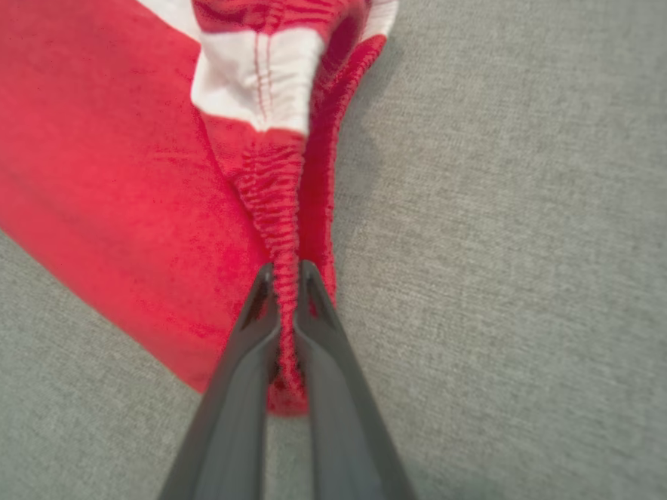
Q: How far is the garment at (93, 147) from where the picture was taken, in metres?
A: 0.11 m
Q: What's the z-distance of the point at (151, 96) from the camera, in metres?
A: 0.11 m
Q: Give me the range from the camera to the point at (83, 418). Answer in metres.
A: 0.12 m
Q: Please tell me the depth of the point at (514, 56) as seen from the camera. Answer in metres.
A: 0.15 m
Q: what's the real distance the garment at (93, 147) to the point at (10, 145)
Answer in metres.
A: 0.03 m
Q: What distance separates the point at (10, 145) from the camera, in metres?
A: 0.11 m
